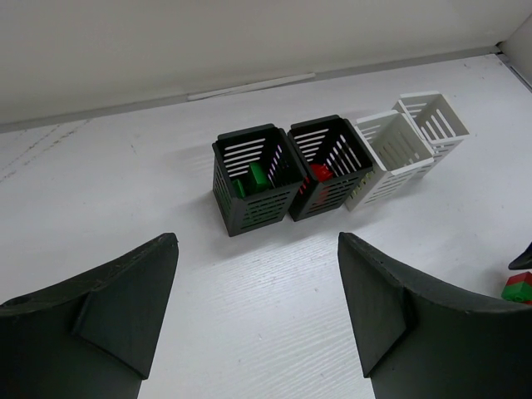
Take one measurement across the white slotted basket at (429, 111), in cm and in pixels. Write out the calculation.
Actual size: about 9.7 cm
Edge pixels: (422, 92), (442, 158)
Size in pixels = sqrt((442 - 422)^2 + (158 - 92)^2) = 69 px
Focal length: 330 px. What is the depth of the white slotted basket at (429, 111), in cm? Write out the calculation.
Distance from the camera = focal length * actual size / size in pixels = 330 * 9.7 / 69 = 46.4 cm
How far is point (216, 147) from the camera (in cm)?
34.4
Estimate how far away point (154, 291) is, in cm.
12.1
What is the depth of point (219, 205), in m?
0.423
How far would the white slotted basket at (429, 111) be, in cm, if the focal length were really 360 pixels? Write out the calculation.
Distance from the camera = focal length * actual size / size in pixels = 360 * 9.7 / 69 = 50.6 cm
